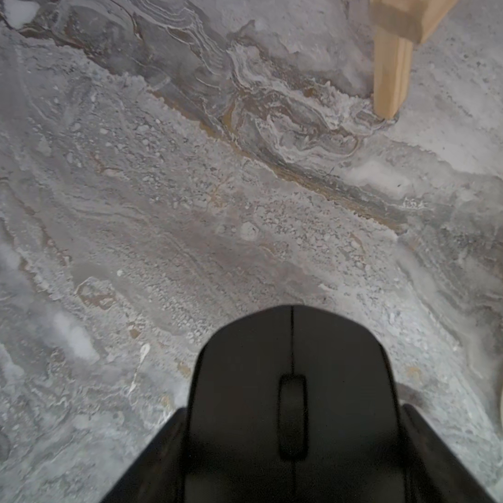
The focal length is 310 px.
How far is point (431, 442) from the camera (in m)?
0.074
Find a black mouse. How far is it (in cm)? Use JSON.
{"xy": [289, 351], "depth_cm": 7.9}
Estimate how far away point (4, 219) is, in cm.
17.5
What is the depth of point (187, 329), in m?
0.175
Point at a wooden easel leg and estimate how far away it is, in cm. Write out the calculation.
Position in the image: (390, 74)
Edges: (374, 73), (410, 73)
Span in pixels = 410 − 374 = 36 px
True span ≈ 1.9 cm
Depth = focal length × true span / span in pixels = 310 × 1.9 / 36 = 16.4 cm
